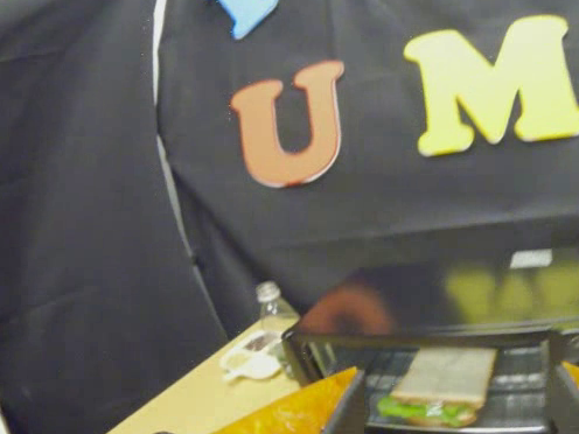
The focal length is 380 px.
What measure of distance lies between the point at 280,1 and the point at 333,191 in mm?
608

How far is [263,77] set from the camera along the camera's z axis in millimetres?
933

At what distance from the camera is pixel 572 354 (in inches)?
9.27

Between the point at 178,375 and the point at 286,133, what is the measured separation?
796 millimetres

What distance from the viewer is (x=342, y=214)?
2.850ft

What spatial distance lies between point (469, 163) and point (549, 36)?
36.2cm

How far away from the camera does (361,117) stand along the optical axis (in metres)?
0.784

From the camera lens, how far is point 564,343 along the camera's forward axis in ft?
0.790

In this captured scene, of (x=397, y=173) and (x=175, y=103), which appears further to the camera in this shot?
(x=175, y=103)

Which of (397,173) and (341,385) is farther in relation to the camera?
(397,173)

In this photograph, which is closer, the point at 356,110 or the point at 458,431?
the point at 458,431

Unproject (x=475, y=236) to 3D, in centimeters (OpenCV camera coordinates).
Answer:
(38.5, 4.6, 70.8)

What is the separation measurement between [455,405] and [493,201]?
494 millimetres

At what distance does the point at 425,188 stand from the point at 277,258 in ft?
1.483

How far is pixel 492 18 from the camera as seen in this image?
60.5cm

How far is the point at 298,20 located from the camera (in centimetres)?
84.6

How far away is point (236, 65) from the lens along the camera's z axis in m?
0.983

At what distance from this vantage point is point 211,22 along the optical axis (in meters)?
1.002

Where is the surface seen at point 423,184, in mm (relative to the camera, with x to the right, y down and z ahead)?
(280, -79, 753)

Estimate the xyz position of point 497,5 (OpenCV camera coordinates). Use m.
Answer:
(0.382, -0.530, 0.590)

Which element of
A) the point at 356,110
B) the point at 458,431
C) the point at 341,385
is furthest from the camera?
the point at 356,110

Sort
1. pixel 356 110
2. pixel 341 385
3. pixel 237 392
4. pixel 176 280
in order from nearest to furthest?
pixel 341 385, pixel 237 392, pixel 356 110, pixel 176 280

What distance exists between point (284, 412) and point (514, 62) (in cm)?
78.4
